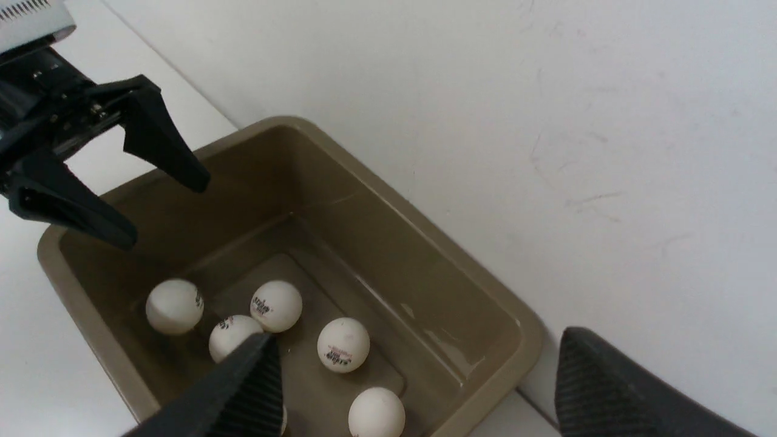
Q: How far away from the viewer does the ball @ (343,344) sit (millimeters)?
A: It's roughly 405 millimeters from the lens.
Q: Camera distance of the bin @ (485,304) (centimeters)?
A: The bin @ (485,304) sits about 39.2 centimeters away.
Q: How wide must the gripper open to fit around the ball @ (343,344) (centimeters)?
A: Around 4.1 centimeters, I'd say.
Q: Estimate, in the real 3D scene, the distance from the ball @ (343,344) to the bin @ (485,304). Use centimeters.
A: Roughly 10.8 centimeters in a straight line.
